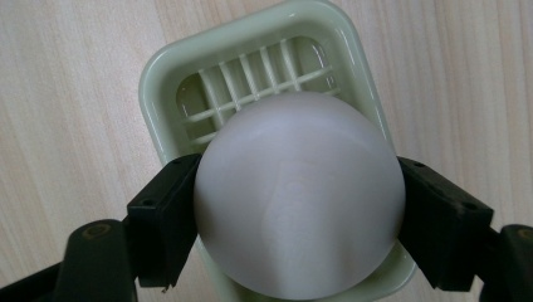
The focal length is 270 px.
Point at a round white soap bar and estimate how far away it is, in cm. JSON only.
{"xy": [301, 190], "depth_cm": 6.9}
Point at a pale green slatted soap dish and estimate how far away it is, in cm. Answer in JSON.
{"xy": [287, 49], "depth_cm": 11.6}
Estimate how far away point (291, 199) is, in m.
0.069
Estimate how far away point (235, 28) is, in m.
0.095
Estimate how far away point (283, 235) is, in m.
0.071
